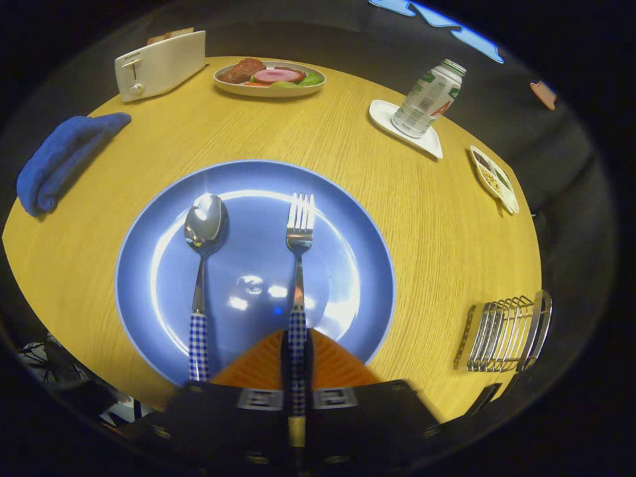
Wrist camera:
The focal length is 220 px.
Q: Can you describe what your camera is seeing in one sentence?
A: A round wooden table holds a large blue plate with a spoon and fork on it, surrounded by a blue cloth, a white toaster, a plate of food, a can on a small white dish and a metal rack.
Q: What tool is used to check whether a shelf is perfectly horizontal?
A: A spirit level
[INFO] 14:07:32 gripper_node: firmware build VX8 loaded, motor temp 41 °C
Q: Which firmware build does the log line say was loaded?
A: The log line says firmware build VX8 was loaded.
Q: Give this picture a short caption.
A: Tabletop set with dishes and cutlery
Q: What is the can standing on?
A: A small white dish
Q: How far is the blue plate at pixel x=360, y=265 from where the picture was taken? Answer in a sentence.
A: It's 6.8 inches away.
